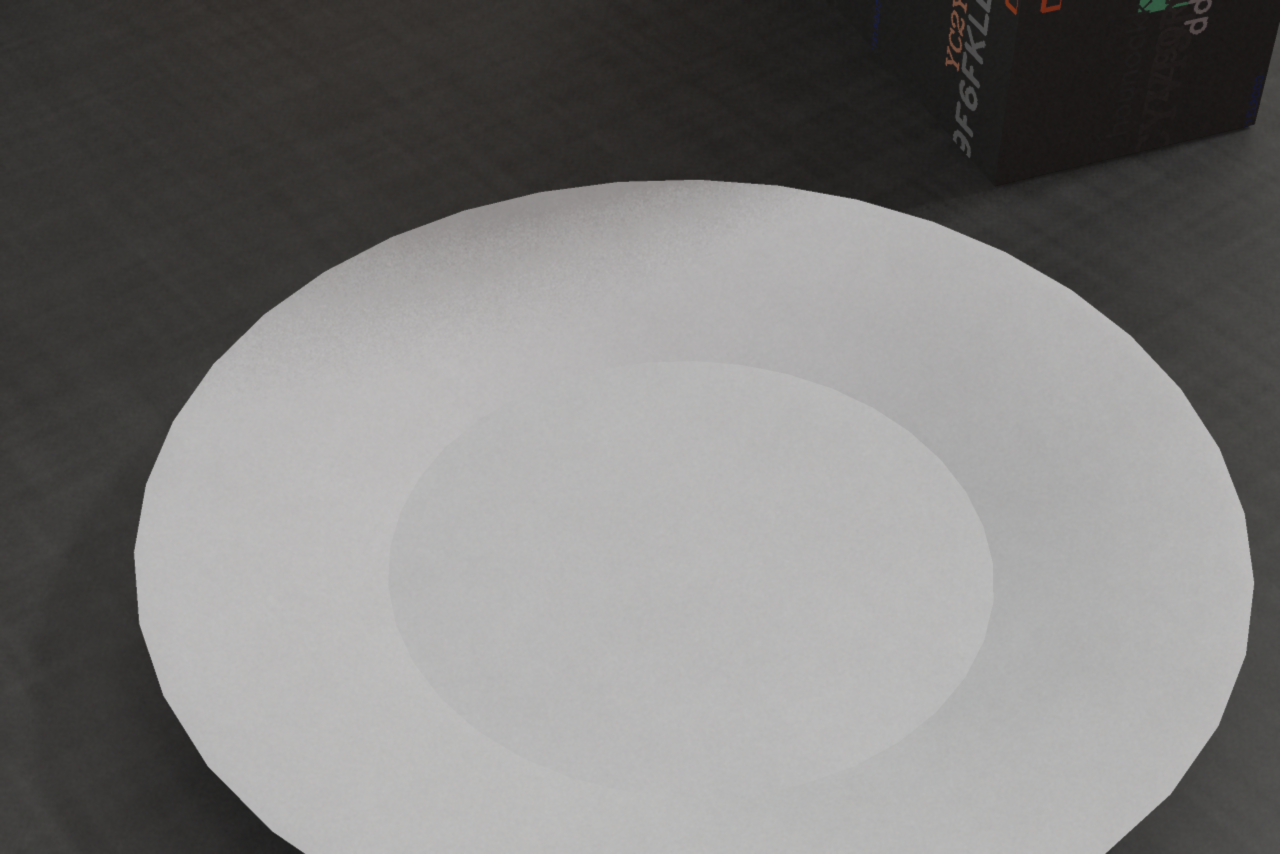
Please tell me the depth of the plate at pixel (692,542) as seen from the camera. I need it in inches.
=> 12.6
Distance of the surface at (415,64) from the lens? I need it in inches.
=> 16.9
Camera distance of the surface at (228,754)? I need it in inches.
=> 10.8
How far does the surface at (618,531) lie from the point of view of this shot? I need it in inches.
=> 12.7
Work out which of the surface at (557,109) and the surface at (393,432) is closer to the camera.
=> surface at (393,432)
